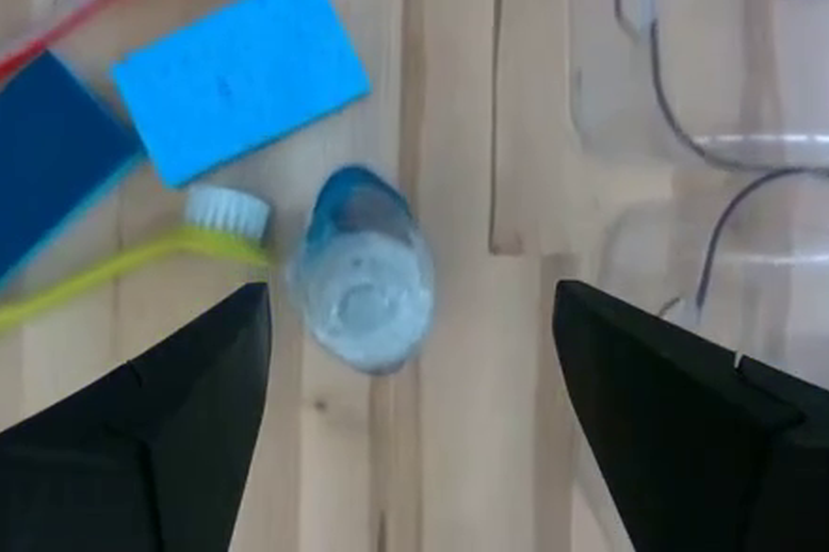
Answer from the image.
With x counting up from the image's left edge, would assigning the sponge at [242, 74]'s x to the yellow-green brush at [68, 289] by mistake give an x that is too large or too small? too large
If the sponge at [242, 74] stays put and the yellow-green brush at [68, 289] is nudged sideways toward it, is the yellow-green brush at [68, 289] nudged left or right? right
